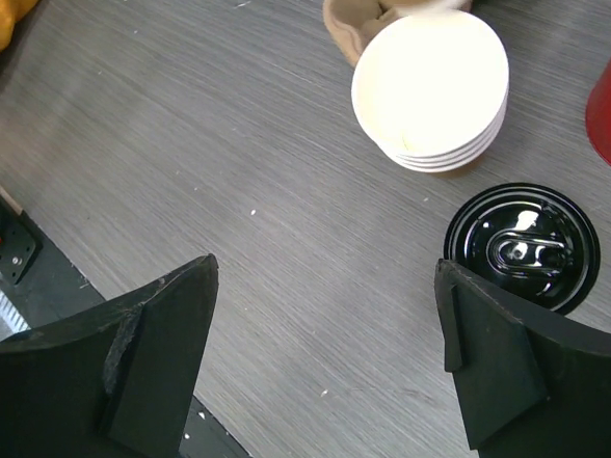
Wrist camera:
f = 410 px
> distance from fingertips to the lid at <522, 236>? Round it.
about 17 centimeters
